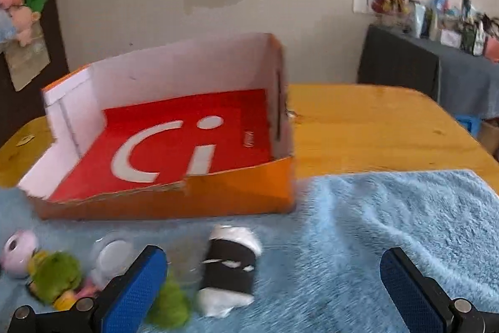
Operator: I need the width of the black-and-white roll. Give it in m. Digits only.
Robot: 0.03
